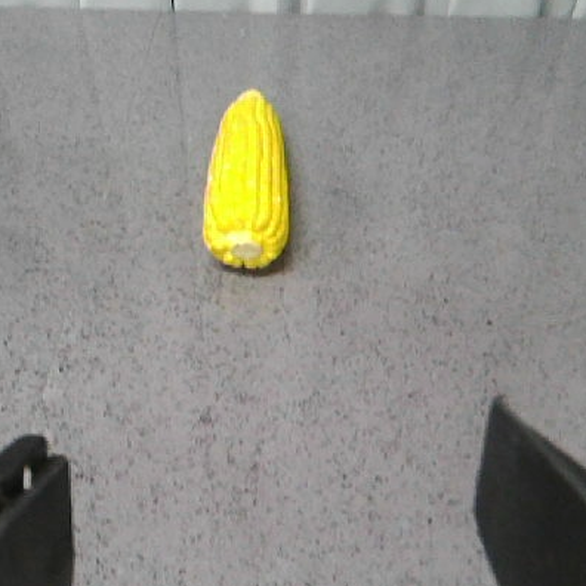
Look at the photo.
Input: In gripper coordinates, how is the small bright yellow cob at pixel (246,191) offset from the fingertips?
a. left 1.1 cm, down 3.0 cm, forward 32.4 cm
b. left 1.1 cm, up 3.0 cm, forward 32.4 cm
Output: a. left 1.1 cm, down 3.0 cm, forward 32.4 cm
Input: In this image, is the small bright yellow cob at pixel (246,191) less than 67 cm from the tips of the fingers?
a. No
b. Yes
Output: b. Yes
